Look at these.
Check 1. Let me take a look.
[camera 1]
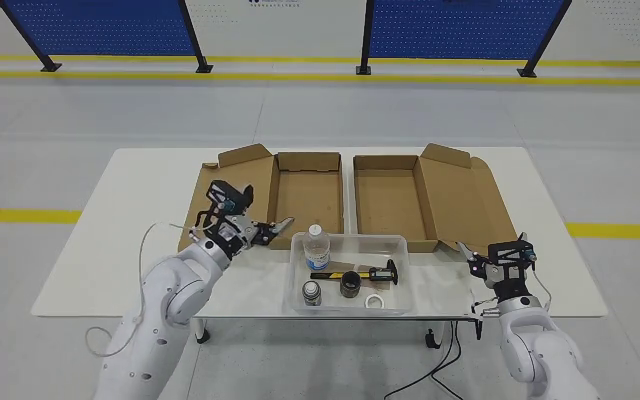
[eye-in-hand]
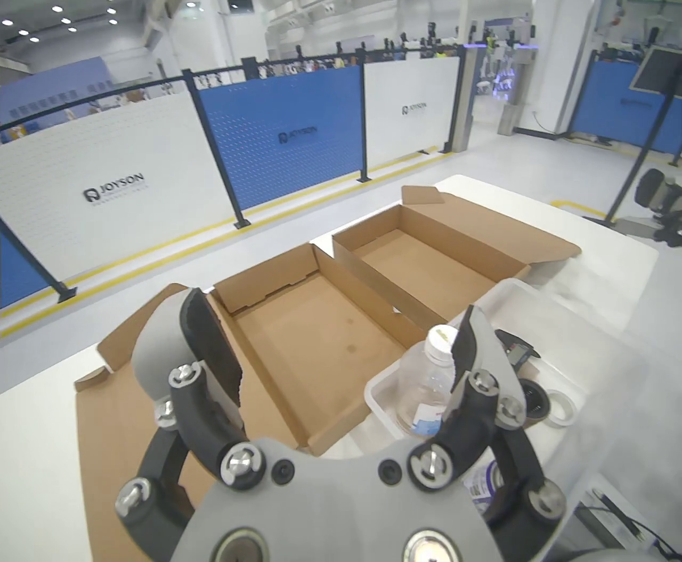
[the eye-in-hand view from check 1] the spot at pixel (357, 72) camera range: 2.2 meters
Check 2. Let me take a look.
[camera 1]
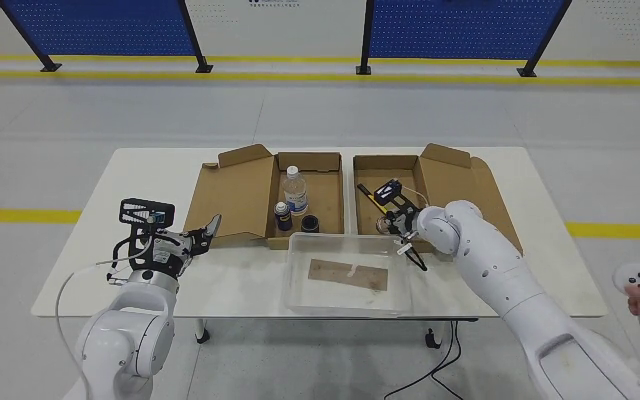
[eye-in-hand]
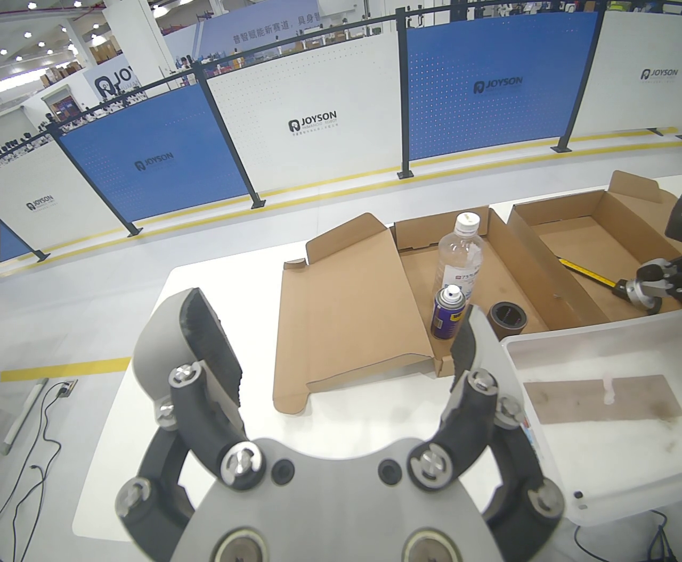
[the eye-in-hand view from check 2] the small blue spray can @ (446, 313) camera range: 0.4 meters
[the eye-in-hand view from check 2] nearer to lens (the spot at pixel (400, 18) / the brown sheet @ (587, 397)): The brown sheet @ (587, 397)
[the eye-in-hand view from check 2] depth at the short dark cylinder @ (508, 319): 0.4 meters
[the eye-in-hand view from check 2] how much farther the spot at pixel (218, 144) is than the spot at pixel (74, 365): 0.6 meters
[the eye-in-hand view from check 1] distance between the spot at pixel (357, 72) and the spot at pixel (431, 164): 1.3 meters
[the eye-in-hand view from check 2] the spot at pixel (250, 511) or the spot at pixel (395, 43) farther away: The spot at pixel (395, 43)
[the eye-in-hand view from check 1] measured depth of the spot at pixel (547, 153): 3.0 meters
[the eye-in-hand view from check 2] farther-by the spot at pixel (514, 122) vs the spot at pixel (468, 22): 0.5 meters
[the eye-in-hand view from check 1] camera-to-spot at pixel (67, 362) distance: 0.4 meters
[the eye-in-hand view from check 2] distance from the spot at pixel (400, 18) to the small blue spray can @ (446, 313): 2.3 meters
